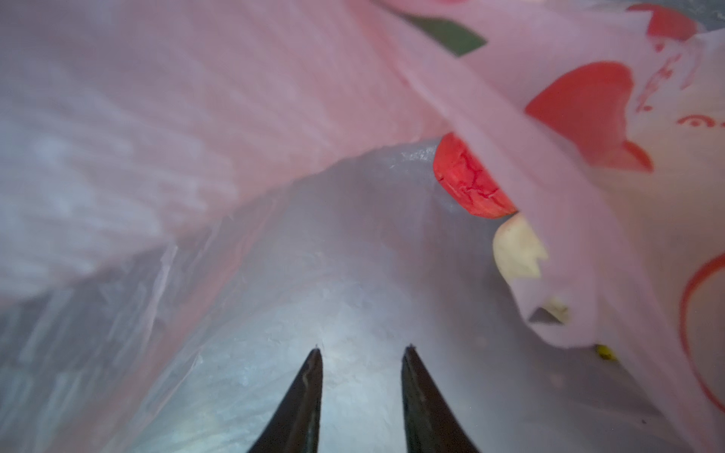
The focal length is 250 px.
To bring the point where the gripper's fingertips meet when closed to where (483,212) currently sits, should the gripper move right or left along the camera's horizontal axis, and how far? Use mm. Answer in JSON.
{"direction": "right", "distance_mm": 90}

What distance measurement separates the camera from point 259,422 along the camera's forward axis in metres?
0.213

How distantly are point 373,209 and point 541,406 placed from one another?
17.5 cm

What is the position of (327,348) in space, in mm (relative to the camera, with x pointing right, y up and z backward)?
(-26, -101, -212)

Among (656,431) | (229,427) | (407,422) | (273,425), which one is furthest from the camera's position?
(229,427)

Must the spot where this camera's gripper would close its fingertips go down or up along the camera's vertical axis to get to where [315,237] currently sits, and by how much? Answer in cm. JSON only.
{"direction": "up", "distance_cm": 3.6}

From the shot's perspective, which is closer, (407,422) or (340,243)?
(407,422)

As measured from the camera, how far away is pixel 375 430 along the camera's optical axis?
190mm

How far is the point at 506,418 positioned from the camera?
0.560 ft

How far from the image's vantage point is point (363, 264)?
0.220 meters

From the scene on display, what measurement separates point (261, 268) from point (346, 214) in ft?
0.316

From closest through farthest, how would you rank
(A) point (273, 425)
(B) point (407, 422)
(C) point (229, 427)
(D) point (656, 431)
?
(A) point (273, 425)
(B) point (407, 422)
(D) point (656, 431)
(C) point (229, 427)

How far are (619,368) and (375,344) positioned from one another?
0.518ft

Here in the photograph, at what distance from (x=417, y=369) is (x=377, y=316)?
13.1 cm

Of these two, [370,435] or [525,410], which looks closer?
[525,410]

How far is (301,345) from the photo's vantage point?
0.219m

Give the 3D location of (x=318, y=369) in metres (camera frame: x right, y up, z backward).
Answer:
(-0.014, -0.048, -0.087)

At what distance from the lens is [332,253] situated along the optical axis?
0.230 m

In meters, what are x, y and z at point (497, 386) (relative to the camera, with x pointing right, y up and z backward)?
(0.096, -0.108, -0.176)

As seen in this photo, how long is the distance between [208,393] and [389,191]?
23.3cm

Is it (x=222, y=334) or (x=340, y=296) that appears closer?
(x=340, y=296)

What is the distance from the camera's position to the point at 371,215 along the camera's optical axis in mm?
228

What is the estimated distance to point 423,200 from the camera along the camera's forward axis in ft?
0.714

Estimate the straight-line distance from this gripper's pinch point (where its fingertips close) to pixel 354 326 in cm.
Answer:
12.1

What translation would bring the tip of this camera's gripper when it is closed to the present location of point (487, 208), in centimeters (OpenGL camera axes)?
(8.8, 5.8, -7.8)

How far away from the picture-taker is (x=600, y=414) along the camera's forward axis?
15.9cm

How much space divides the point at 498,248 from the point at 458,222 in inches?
2.26
